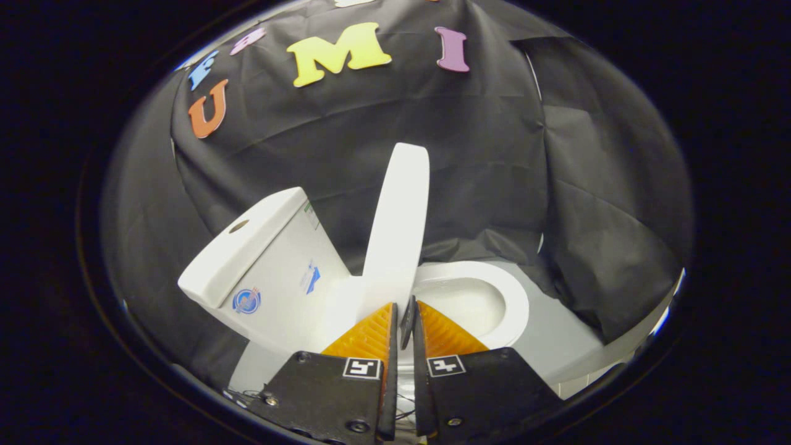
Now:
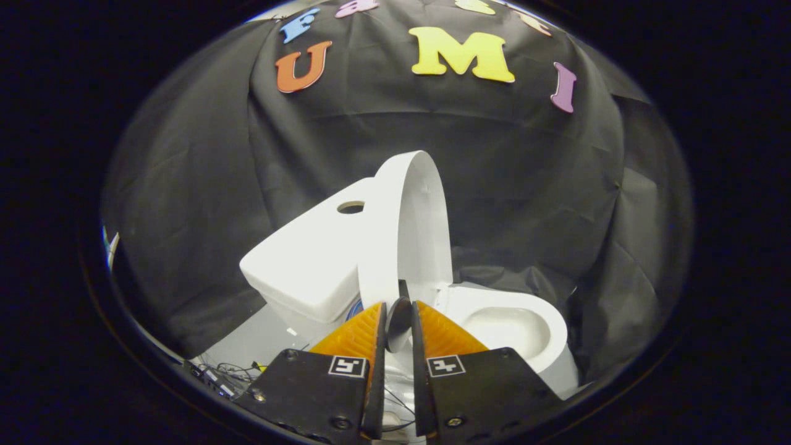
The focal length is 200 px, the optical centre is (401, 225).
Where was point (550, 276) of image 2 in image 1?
[509, 234]
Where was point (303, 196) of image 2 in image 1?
hidden
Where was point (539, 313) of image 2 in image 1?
[486, 279]
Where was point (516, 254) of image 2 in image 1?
[463, 223]
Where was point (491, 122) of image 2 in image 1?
[381, 105]
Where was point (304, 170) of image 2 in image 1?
[240, 202]
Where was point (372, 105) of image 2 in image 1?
[272, 128]
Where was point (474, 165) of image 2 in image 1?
[380, 151]
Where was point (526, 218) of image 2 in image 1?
[456, 186]
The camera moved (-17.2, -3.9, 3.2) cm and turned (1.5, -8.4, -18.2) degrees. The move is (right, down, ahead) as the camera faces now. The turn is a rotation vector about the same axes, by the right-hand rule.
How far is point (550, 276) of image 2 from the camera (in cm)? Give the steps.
In image 1: (509, 234)
Lens distortion: too large to triangulate
Depth ≈ 92.7 cm
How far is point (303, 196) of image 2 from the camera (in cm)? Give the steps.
In image 1: hidden, so can't triangulate
Depth ≈ 101.4 cm
